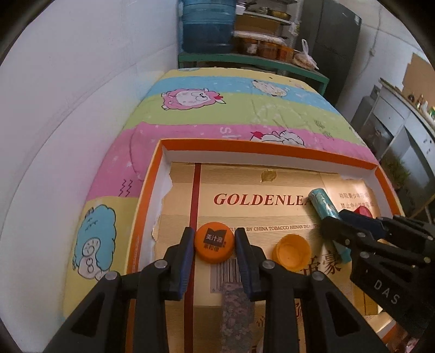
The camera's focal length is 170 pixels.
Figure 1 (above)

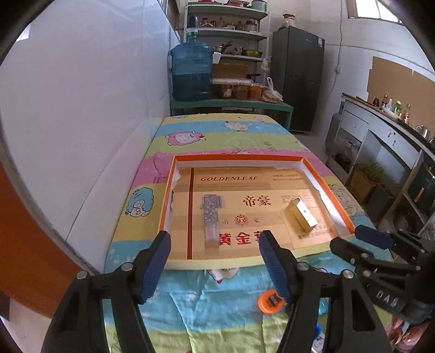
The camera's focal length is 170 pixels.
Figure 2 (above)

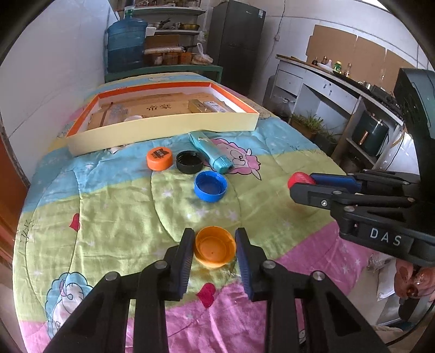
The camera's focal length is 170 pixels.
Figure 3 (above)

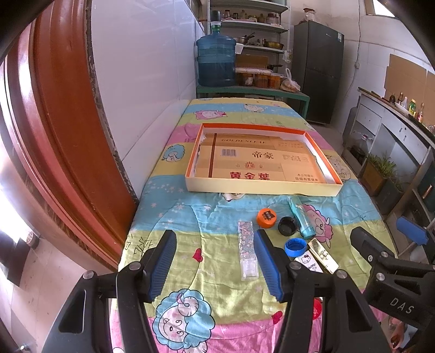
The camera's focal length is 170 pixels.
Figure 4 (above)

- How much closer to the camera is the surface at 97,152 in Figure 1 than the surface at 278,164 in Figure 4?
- 16.6 centimetres.
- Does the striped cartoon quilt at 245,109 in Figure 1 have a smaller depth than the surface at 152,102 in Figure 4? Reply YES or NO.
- YES.
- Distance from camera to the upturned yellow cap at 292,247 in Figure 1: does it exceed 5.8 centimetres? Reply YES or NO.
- YES.
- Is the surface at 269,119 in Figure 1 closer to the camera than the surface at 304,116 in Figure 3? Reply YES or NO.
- YES.
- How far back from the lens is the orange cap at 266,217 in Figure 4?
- 23.7 centimetres.
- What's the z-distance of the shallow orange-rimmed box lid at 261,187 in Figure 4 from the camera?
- 27.2 centimetres.
